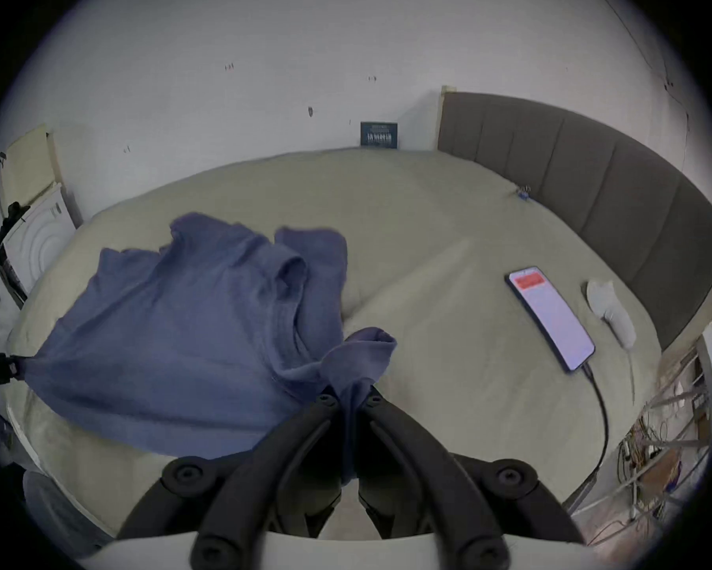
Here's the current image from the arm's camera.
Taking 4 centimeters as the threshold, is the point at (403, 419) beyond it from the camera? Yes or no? yes
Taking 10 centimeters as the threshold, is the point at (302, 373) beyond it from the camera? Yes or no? yes
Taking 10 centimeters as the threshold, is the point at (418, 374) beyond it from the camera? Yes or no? yes
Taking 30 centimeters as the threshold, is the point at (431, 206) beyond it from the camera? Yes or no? yes
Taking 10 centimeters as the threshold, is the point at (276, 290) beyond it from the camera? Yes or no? yes
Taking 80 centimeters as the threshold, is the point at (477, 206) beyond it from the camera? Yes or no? no
